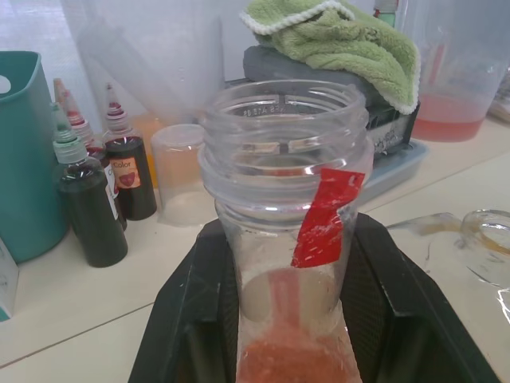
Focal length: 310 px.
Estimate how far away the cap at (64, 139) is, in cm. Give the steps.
Actual size ≈ 3.8 cm
Endpoints: (52, 115), (75, 161)
Size in pixels = √((75 − 52)² + (161 − 115)²) = 51 px
Distance from the camera = focal length × actual size ÷ size in pixels = 310 × 3.8 ÷ 51 = 23.1 cm
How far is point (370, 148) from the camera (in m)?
0.069
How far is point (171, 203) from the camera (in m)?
0.318
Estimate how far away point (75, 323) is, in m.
0.234
